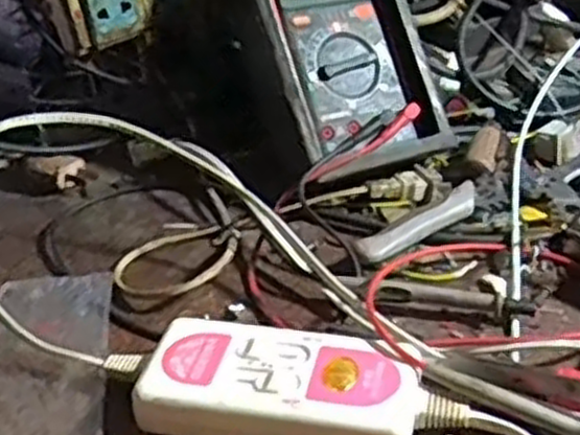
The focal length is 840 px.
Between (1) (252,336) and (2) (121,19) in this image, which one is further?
(2) (121,19)

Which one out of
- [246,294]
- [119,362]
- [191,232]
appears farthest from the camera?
[191,232]

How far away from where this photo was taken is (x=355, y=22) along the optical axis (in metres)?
0.55

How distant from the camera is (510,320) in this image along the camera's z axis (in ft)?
1.41

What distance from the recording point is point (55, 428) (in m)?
0.38

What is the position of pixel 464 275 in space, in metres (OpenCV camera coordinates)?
(0.100, 0.033, 0.473)

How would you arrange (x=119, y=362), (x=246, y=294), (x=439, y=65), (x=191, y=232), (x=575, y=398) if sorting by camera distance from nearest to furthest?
(x=575, y=398)
(x=119, y=362)
(x=246, y=294)
(x=191, y=232)
(x=439, y=65)

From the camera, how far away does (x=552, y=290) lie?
0.46 meters

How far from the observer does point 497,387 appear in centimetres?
36.3

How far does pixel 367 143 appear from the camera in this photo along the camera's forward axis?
538 mm

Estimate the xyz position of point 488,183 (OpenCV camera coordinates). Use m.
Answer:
(0.126, -0.022, 0.527)

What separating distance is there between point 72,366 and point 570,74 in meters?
0.44

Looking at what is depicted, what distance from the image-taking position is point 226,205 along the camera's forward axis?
539mm

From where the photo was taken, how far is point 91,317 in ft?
1.46

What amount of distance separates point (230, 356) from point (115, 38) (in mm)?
265

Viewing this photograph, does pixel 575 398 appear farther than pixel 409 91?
No

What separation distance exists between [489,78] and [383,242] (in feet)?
0.77

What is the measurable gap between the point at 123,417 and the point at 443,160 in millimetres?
296

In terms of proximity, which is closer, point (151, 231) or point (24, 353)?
point (24, 353)

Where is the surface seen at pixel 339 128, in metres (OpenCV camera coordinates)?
(0.032, -0.057, 0.537)

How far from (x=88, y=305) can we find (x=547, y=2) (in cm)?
46.0

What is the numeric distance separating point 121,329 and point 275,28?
21.1cm

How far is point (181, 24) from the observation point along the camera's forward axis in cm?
58.8
